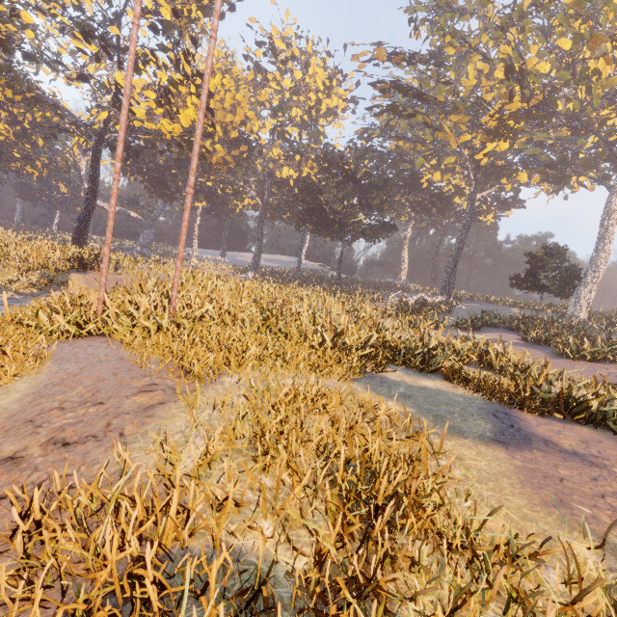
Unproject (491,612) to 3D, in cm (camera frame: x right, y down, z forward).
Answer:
(132, 220, 223)

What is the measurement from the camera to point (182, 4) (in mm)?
27609

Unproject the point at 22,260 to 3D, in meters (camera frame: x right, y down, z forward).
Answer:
(-16.27, -2.72, 17.56)

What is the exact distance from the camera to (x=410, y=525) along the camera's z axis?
2768mm

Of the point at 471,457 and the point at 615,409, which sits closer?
the point at 471,457

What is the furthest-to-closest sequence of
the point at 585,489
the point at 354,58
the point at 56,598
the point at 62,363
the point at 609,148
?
the point at 354,58 → the point at 609,148 → the point at 62,363 → the point at 585,489 → the point at 56,598

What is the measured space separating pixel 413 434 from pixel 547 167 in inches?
1271

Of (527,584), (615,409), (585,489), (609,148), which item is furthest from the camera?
(609,148)

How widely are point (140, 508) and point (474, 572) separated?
276cm

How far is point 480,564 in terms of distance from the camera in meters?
2.49

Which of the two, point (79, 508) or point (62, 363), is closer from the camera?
point (79, 508)

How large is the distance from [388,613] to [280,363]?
4.95m

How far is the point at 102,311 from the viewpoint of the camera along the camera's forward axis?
353 inches

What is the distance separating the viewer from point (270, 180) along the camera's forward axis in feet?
171

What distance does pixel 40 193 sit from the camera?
63.4m

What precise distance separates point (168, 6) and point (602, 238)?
39.3 meters

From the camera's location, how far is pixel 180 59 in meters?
23.6

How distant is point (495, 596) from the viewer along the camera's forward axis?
84.3 inches

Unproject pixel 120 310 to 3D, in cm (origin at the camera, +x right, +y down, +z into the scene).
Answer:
(-553, 7, 910)

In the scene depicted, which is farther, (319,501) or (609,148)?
(609,148)

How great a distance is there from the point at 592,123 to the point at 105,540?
41804 mm

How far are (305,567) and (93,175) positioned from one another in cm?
3558

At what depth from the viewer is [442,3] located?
102 ft
